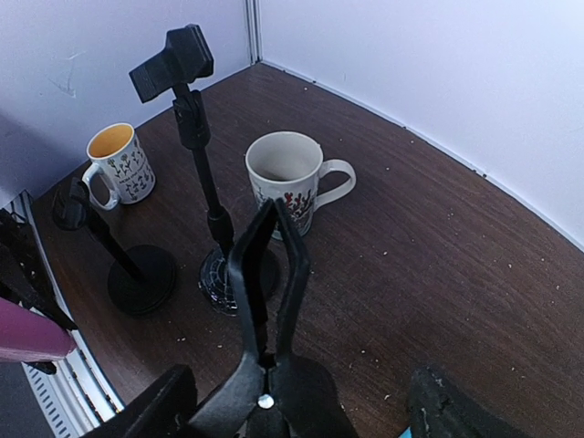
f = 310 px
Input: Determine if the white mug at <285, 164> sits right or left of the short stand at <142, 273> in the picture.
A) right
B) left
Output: A
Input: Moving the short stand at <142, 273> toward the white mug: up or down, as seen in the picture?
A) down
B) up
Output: B
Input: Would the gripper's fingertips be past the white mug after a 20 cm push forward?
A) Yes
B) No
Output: B
